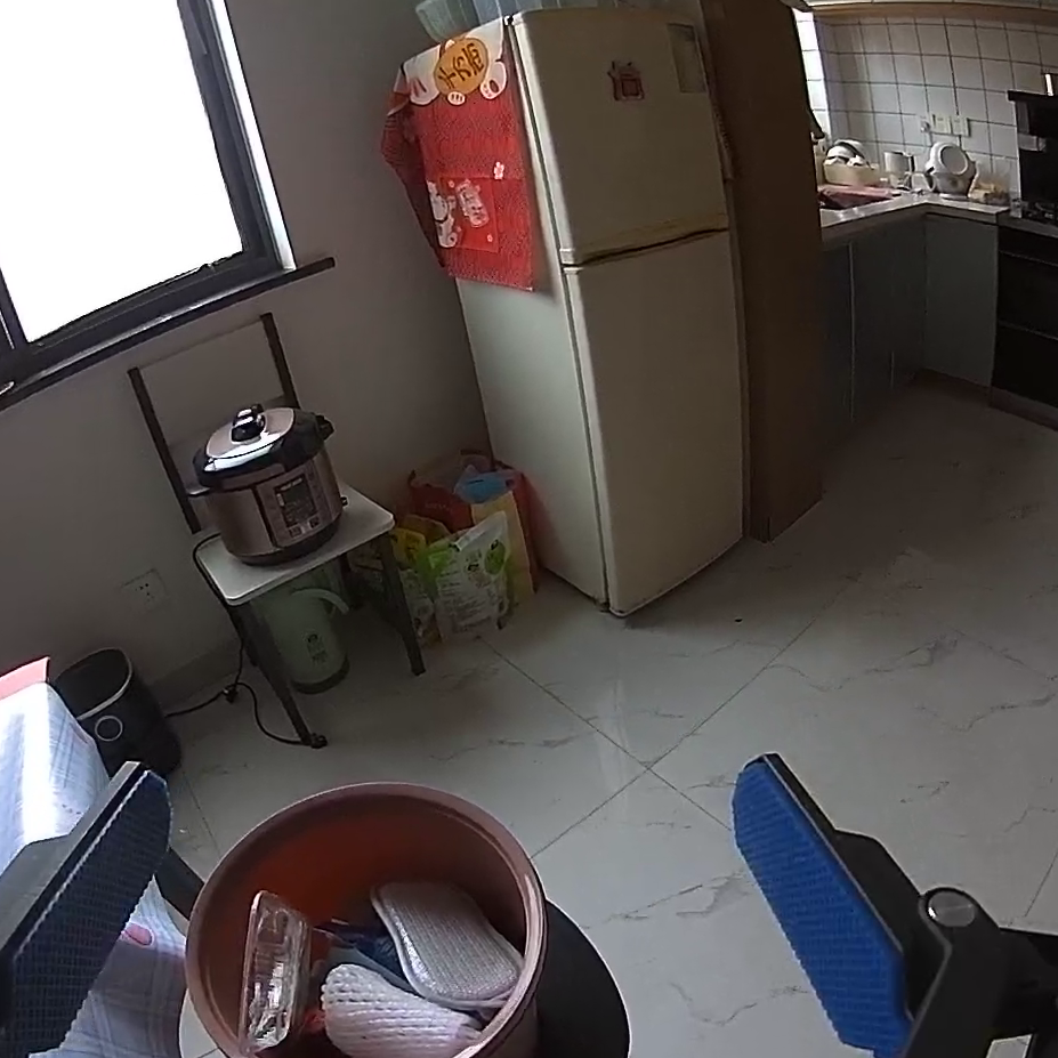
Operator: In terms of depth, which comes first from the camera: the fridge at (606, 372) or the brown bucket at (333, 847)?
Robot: The brown bucket
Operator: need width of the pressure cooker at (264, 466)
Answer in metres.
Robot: 0.28 m
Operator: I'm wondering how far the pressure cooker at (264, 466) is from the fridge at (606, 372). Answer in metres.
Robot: 0.69 m
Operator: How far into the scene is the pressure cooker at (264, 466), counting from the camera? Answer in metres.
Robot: 1.27 m
